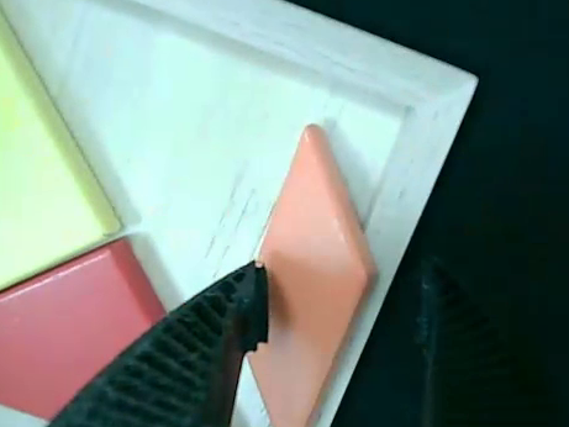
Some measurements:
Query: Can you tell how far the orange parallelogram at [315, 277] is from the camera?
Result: about 0.129 meters
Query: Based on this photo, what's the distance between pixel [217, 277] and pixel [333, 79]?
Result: about 0.054 meters
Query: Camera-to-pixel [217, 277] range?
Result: about 0.136 meters
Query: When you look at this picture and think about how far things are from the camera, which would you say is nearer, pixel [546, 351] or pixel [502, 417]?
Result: pixel [502, 417]
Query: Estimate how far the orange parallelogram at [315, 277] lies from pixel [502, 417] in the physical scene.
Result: about 0.054 meters
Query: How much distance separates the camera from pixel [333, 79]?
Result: about 0.123 meters
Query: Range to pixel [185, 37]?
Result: about 0.123 meters
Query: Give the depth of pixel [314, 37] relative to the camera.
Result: about 0.120 meters
